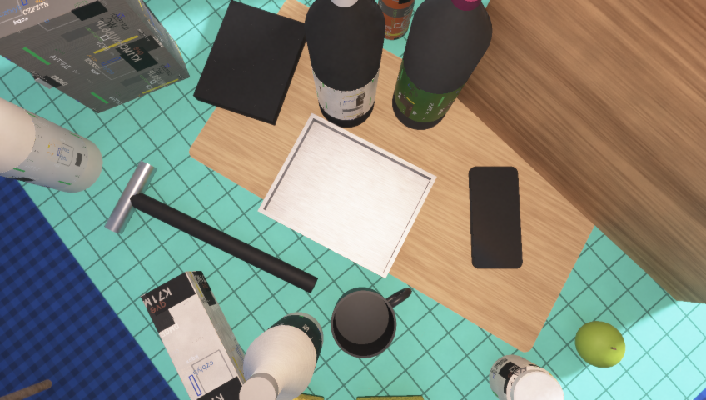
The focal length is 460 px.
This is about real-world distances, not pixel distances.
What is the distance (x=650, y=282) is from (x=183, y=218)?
703mm

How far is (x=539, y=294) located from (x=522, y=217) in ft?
0.383

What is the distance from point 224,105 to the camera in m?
0.707

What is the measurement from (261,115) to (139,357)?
1.134 meters

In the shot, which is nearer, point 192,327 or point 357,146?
point 192,327

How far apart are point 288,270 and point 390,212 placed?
17.4cm

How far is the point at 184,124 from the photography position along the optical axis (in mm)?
726

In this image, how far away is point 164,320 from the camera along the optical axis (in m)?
0.618

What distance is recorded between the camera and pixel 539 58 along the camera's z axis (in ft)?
1.667

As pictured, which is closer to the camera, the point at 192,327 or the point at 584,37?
the point at 584,37

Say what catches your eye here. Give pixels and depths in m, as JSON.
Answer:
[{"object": "box", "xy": [251, 62], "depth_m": 0.716}, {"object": "tray", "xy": [347, 195], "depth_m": 0.709}, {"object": "hammer", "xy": [197, 229], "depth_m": 0.679}, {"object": "bottle", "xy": [282, 358], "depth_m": 0.458}]

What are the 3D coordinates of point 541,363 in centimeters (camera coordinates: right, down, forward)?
(27.6, 24.0, 68.1)

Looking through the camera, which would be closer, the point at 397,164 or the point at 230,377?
the point at 230,377

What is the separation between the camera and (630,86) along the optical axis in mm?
437

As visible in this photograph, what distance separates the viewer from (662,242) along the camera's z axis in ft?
1.976

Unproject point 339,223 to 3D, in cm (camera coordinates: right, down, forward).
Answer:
(-2.1, 3.6, 70.3)

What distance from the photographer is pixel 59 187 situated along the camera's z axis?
669 mm

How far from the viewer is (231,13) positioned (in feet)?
2.386
